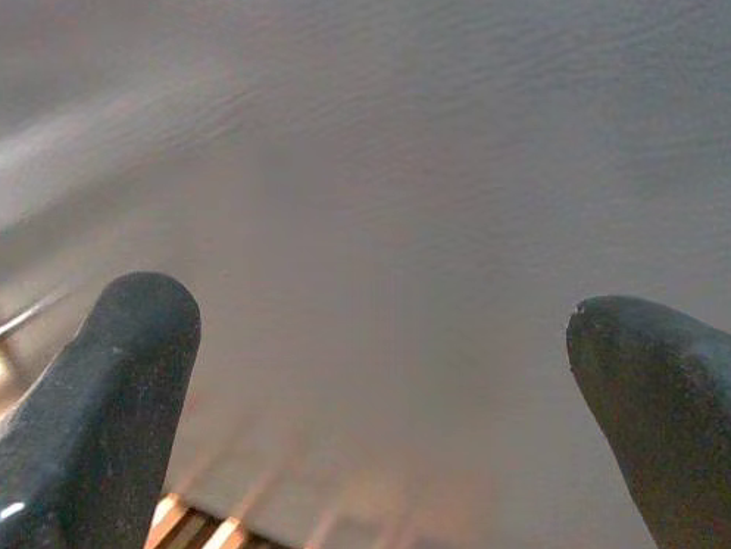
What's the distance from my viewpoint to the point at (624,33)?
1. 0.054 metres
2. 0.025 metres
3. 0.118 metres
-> 3. 0.118 metres
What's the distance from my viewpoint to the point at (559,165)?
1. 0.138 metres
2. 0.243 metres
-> 1. 0.138 metres
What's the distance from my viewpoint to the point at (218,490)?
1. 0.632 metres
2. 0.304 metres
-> 2. 0.304 metres
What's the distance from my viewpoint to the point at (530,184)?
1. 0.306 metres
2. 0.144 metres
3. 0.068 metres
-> 2. 0.144 metres
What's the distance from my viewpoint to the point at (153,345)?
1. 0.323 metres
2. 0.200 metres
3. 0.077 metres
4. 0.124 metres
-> 3. 0.077 metres
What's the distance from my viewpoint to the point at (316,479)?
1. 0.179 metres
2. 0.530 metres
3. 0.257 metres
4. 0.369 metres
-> 3. 0.257 metres
